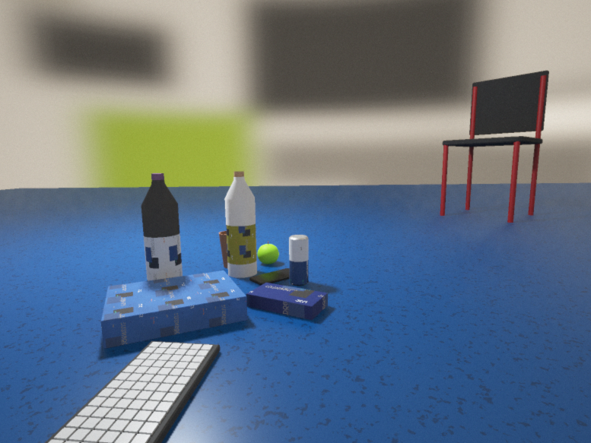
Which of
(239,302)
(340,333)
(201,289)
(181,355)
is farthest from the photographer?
(201,289)

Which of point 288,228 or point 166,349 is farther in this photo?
point 288,228

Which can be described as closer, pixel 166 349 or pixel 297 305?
pixel 166 349

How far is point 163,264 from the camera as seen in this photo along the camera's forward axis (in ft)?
2.882

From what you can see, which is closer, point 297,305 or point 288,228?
point 297,305

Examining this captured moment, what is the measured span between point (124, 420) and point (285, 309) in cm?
39.3

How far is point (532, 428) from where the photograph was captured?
1.440 ft

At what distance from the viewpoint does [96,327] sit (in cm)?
72.9

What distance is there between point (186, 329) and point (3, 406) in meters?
0.287

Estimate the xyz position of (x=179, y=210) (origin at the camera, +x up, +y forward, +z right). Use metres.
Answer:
(0.076, 2.584, -0.850)

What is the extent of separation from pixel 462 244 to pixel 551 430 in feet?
3.493

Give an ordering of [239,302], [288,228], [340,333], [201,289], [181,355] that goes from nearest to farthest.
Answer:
[181,355] → [340,333] → [239,302] → [201,289] → [288,228]

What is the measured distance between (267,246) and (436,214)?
147.3 cm

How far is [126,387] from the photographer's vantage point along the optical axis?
1.651 feet

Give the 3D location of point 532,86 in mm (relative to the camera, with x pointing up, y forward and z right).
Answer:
(805, 2089, 1410)

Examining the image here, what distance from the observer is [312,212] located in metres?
2.416

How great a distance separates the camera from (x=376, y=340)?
0.661m

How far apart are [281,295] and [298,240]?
179mm

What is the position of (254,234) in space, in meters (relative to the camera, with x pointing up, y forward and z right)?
(-0.039, 1.046, -0.122)

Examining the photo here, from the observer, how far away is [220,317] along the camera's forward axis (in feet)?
2.391

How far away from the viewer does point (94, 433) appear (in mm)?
418

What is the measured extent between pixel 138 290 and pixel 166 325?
0.493 ft

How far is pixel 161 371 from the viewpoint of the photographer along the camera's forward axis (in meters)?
0.541
